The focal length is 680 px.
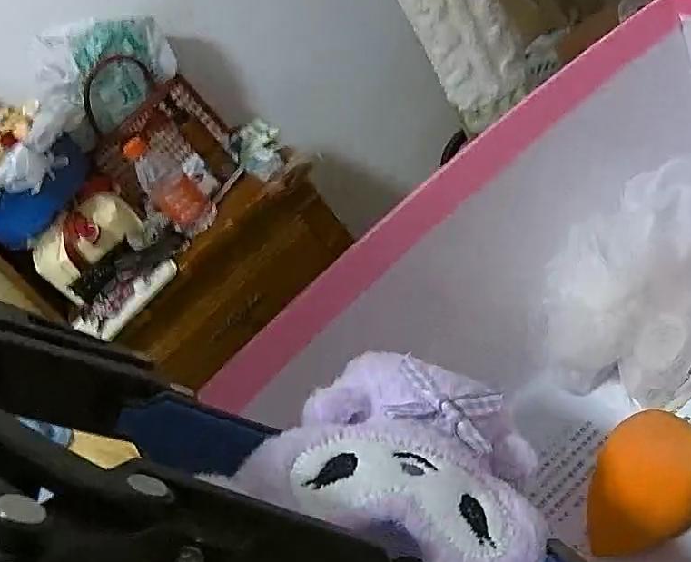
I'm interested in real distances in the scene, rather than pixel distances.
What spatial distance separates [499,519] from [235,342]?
91.7 cm

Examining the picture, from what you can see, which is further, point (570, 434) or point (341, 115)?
point (341, 115)

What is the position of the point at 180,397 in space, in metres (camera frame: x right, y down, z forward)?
(-0.041, 0.027, 0.161)

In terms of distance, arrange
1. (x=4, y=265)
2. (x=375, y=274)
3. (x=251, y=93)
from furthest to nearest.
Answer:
(x=251, y=93), (x=4, y=265), (x=375, y=274)

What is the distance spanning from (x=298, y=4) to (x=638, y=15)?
111.8 centimetres

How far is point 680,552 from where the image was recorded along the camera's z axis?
0.186 metres

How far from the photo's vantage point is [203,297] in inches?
38.70

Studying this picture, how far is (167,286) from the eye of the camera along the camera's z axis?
0.942 meters

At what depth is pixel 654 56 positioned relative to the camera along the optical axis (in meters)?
0.237

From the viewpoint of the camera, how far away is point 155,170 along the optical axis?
0.938 m

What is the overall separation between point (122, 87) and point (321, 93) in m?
0.417

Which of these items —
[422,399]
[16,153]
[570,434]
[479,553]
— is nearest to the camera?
[479,553]

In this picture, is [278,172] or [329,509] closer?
[329,509]

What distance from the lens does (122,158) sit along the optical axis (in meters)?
1.074

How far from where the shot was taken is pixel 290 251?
0.998m

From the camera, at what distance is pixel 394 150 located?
1428 millimetres

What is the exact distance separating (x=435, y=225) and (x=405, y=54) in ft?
4.020

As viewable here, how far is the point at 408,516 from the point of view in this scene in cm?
13.1

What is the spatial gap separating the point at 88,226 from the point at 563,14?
3.058ft

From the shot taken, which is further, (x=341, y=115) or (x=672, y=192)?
(x=341, y=115)

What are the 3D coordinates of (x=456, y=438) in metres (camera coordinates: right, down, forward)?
(0.027, 0.038, 0.160)

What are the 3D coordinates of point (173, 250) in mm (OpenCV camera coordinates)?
(-252, -50, 979)

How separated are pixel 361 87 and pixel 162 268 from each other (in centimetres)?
61.6
